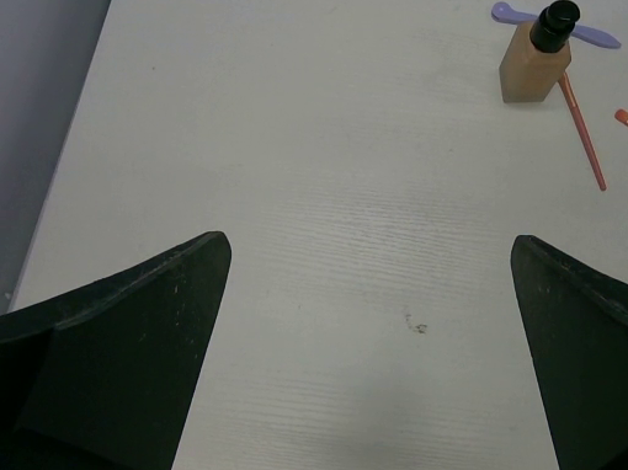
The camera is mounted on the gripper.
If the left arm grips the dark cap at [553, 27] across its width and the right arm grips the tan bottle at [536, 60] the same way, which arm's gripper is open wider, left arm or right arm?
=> Right arm.
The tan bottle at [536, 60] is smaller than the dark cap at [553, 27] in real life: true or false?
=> False.
